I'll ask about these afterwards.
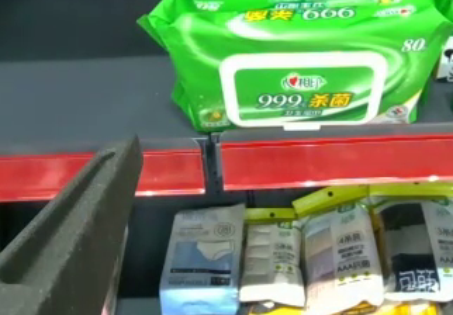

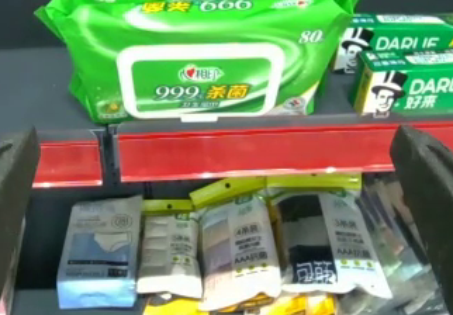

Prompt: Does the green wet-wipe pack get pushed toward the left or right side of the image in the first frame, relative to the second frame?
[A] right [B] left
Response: A

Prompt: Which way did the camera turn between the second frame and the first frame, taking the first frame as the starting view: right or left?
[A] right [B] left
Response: A

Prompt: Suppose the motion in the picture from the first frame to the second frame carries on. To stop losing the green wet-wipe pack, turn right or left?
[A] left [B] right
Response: A

